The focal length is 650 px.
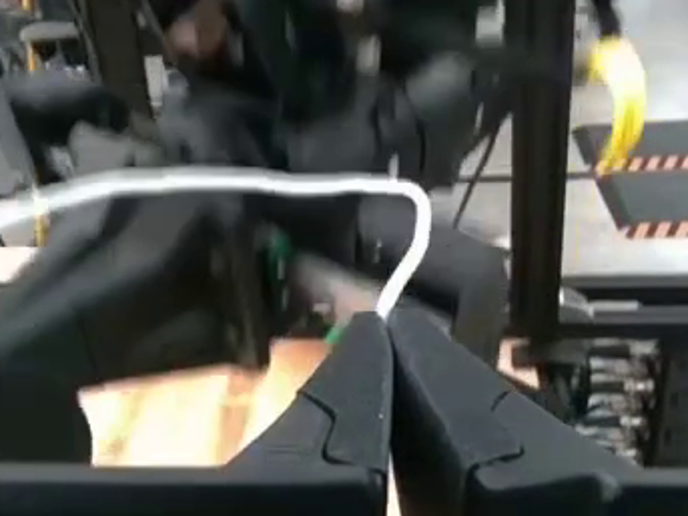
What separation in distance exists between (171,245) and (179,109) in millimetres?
46

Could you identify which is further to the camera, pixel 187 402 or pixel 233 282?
pixel 187 402

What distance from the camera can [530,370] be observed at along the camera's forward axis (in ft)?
1.791

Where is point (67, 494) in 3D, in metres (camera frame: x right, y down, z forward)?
(-0.015, 0.012, 0.034)

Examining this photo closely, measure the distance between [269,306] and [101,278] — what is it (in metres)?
0.044

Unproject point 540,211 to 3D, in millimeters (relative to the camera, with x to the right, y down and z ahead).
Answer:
(150, -36, 501)

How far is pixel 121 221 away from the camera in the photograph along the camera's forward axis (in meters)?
0.179

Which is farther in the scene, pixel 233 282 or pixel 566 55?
pixel 566 55

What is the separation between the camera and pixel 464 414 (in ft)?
0.228

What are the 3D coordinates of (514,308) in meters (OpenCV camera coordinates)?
(0.146, 0.042, 0.565)

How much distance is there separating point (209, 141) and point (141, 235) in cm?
3.3

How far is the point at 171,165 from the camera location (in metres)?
0.186

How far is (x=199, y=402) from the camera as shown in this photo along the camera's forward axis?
549 millimetres

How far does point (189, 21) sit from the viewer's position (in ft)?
0.552

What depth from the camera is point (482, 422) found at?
0.220ft

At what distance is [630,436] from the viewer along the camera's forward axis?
2.059 feet

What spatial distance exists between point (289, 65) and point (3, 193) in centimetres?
312.7

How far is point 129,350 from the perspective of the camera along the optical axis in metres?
0.166

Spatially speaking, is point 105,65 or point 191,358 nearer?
point 191,358

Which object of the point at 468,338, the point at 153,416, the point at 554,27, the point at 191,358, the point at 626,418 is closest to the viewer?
the point at 468,338

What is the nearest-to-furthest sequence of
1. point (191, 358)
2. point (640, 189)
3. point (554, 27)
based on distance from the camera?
point (191, 358), point (554, 27), point (640, 189)

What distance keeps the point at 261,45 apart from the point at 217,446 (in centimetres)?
40.6

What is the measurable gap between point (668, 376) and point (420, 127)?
1.461ft
